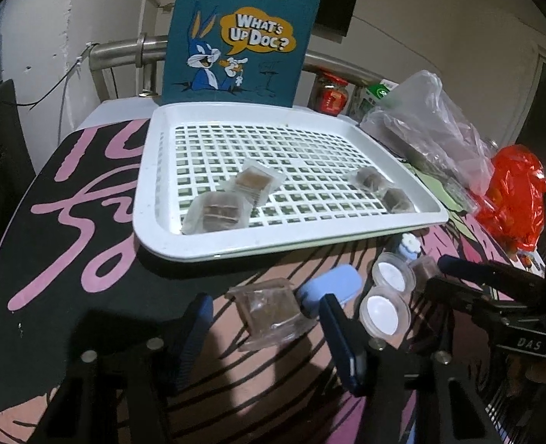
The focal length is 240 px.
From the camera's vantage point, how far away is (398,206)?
226mm

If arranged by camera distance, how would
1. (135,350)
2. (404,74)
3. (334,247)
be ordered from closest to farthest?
(135,350) < (334,247) < (404,74)

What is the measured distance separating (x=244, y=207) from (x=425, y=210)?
0.753 ft

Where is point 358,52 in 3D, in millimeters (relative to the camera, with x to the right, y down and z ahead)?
(680, -1345, 1414)

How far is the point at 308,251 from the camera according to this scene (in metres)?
0.18

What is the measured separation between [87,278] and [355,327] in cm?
15.8

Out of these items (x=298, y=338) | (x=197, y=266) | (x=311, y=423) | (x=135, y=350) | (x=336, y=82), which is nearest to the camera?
(x=135, y=350)

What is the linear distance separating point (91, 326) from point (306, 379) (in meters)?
0.13

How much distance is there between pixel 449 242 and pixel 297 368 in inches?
10.28

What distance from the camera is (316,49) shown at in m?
1.35

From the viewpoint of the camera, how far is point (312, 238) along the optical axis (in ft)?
0.46

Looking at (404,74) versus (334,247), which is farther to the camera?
(404,74)

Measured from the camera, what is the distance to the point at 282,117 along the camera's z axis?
334mm

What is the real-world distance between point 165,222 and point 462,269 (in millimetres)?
255

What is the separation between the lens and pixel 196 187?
189 millimetres

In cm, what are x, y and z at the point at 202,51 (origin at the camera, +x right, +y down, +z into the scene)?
(-12.0, -30.2, 32.3)

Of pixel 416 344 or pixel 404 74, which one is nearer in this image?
pixel 416 344

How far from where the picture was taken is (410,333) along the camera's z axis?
0.14 m

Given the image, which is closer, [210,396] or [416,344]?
[210,396]

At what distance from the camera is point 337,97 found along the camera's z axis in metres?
0.49

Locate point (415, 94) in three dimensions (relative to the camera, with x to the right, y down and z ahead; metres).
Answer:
(0.287, -0.262, 0.362)

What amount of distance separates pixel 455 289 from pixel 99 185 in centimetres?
30.8

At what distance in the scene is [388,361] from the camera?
0.200 ft
